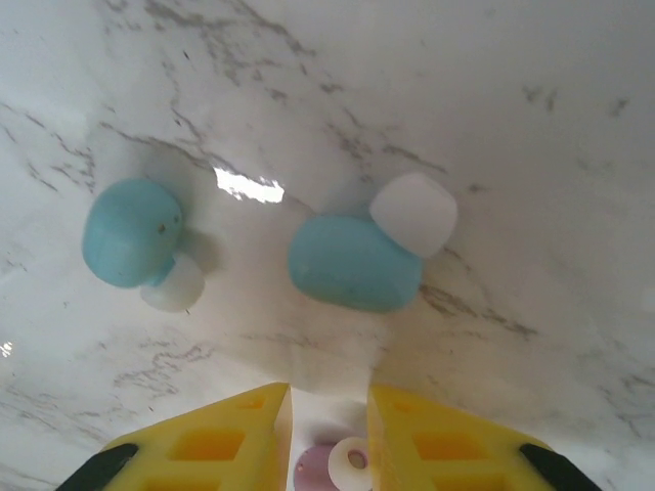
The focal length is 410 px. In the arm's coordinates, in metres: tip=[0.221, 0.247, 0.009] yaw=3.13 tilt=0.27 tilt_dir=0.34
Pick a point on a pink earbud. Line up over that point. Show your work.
Pink earbud: pixel (333, 465)
Going straight down, the gripper lands at: (331, 393)
Offset right in the image ≈ 0.001 m
Offset up in the image ≈ -0.018 m
Image right, in the arm's axes = (cos(yaw), sin(yaw)) = (cos(3.13), sin(3.13)) = (-1.000, 0.012)
Image up, in the arm's axes = (-sin(yaw), cos(yaw)) = (-0.012, -1.000)
Move = offset right · image right + offset up · image up = 0.001 · (-1.000, 0.012) + (-0.018) · (-0.012, -1.000) = (-0.001, 0.018) m
Goal = tip + move = (0.221, 0.247) + (-0.001, 0.018) = (0.220, 0.265) m
Length of the move = √((-0.001)² + 0.018²) = 0.018 m
Already lined up (within 0.02 m)? 0.018 < 0.02, so yes
